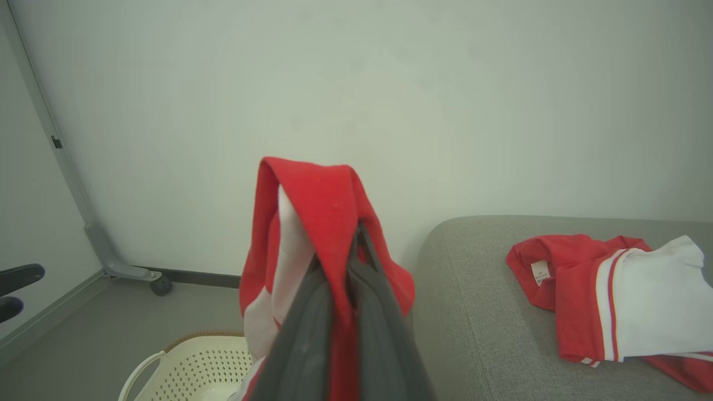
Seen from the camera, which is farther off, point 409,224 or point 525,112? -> Point 409,224
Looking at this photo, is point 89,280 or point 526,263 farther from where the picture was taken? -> Point 89,280
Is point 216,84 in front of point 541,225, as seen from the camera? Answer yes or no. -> No
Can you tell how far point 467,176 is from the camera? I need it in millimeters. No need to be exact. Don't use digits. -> Six hundred ten millimetres
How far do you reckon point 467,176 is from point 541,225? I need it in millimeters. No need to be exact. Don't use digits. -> One hundred seventy-nine millimetres
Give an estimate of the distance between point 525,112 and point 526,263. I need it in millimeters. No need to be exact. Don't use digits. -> Three hundred thirty-two millimetres
